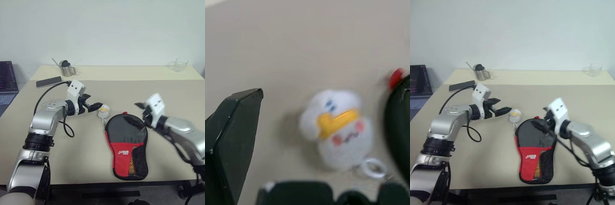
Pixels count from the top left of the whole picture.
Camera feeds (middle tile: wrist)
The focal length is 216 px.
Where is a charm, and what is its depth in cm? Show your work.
Location: (338, 129)
Edge pixels: (319, 151), (371, 125)
Apparent size = √((371 - 319)² + (151 - 125)²) = 58 px
Physical size ≈ 5.3 cm
Depth = focal length · physical size / apparent size = 216 · 5.3 / 58 = 19.7 cm
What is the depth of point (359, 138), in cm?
18.7
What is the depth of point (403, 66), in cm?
27.4
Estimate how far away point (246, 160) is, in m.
0.079
